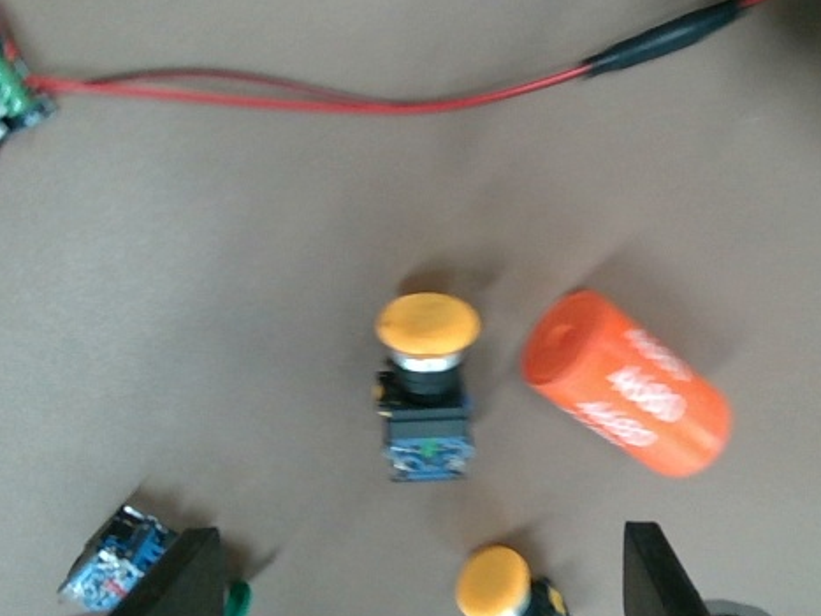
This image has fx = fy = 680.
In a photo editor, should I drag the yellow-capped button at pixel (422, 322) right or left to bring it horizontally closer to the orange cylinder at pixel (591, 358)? Right
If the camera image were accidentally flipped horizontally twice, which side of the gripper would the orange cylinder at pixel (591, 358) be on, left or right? Right
